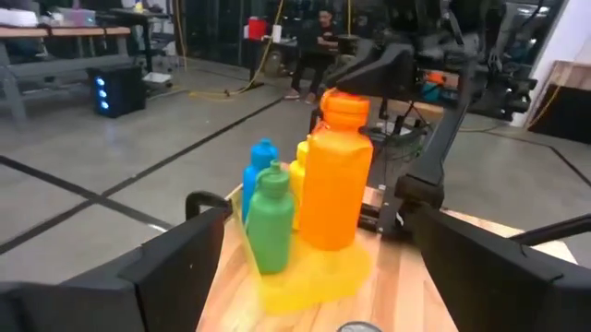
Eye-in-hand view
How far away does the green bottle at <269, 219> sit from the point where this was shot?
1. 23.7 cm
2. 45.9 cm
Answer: 2. 45.9 cm
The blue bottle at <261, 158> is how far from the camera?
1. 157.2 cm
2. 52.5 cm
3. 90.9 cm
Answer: 2. 52.5 cm
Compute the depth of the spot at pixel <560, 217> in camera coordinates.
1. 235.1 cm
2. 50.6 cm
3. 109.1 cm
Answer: 1. 235.1 cm
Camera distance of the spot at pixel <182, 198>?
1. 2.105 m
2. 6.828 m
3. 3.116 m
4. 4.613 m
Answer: 1. 2.105 m
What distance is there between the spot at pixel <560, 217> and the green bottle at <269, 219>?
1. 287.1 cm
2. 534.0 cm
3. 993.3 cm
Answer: 1. 287.1 cm
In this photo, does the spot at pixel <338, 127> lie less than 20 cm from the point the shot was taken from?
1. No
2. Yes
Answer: 1. No
